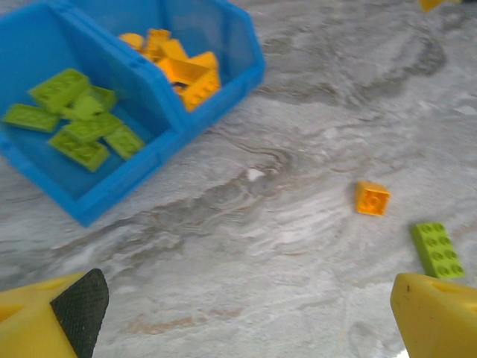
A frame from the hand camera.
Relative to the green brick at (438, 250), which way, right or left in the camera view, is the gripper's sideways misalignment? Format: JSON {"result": "left"}
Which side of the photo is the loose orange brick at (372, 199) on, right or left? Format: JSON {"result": "right"}
